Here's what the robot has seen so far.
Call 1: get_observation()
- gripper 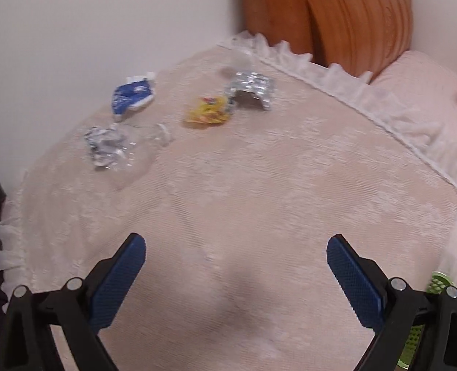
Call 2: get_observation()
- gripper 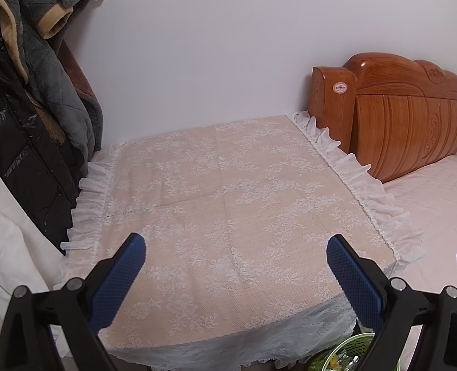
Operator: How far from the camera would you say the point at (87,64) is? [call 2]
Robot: I'd estimate 45.9 cm.
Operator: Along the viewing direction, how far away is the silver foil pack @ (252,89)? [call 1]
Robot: The depth is 29.9 cm.
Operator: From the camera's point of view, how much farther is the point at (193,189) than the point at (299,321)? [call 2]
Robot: I'd say 13.1 cm.
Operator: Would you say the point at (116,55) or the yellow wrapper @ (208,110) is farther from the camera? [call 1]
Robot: The more distant is the point at (116,55).
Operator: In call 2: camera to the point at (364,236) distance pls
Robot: Somewhere near 37.7 cm.
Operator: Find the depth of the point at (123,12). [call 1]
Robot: Approximately 29.0 cm.
